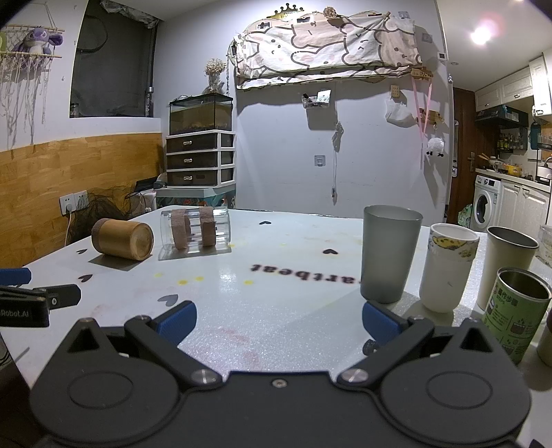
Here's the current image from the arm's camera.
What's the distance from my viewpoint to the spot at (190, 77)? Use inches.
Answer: approx. 49.6 in
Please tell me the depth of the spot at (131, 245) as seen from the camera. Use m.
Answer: approx. 0.386 m
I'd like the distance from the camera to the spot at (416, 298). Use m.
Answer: approx. 0.305 m
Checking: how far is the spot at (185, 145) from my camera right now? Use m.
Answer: approx. 1.175 m
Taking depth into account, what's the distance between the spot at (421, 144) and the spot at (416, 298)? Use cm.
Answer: approx. 102.2 cm
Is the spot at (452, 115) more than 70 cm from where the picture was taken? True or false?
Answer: true
